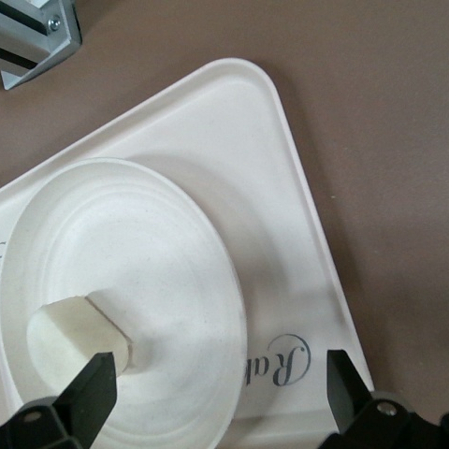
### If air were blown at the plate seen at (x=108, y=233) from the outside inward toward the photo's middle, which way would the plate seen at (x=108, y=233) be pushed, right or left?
right

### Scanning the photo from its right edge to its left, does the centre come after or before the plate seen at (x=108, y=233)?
before

